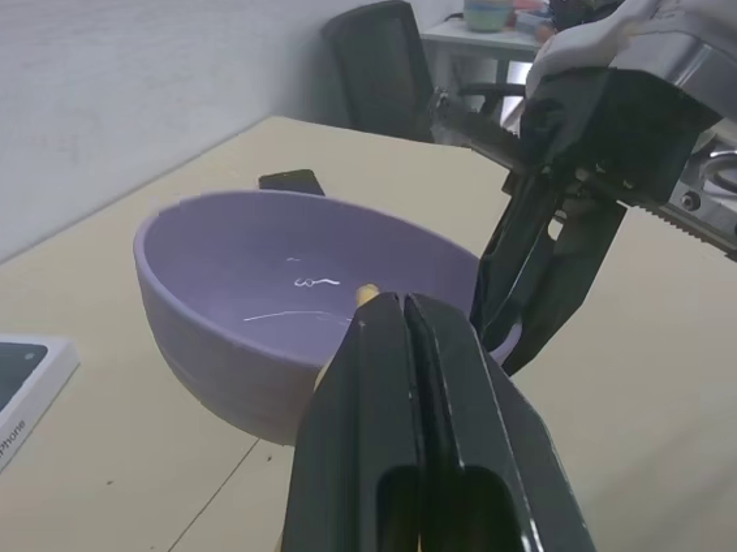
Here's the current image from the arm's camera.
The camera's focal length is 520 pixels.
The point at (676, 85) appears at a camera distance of 0.129 meters.
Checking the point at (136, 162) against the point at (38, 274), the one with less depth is the point at (38, 274).
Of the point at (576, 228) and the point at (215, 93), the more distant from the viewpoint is the point at (215, 93).
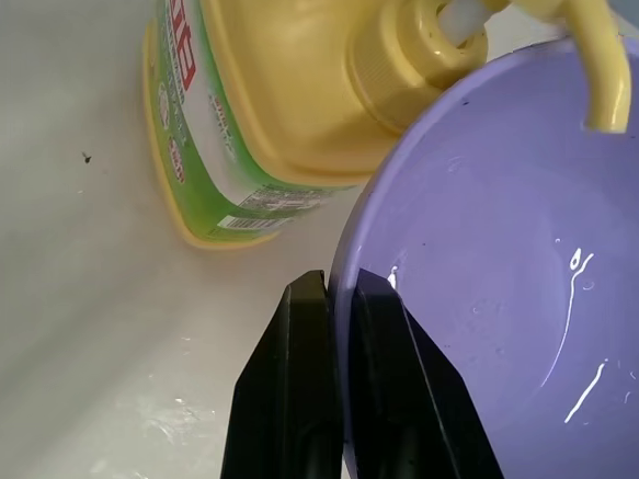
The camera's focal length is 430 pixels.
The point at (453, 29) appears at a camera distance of 0.097 meters.
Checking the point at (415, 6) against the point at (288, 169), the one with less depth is the point at (415, 6).
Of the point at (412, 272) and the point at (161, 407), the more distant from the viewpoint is the point at (161, 407).
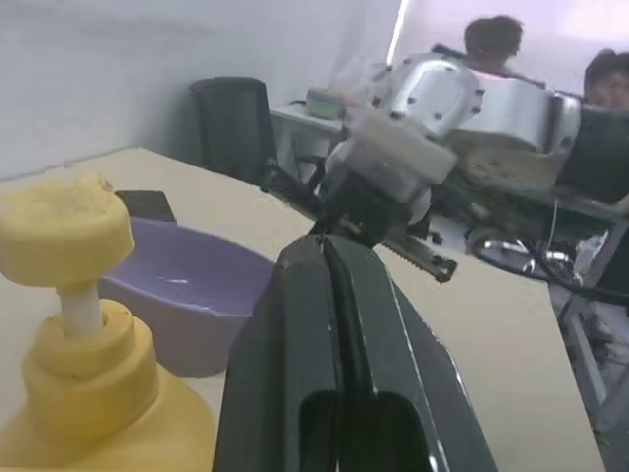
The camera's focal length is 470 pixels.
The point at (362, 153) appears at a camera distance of 0.237 meters.
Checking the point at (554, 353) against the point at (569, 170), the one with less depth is the point at (569, 170).
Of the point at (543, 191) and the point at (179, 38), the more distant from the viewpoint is the point at (179, 38).
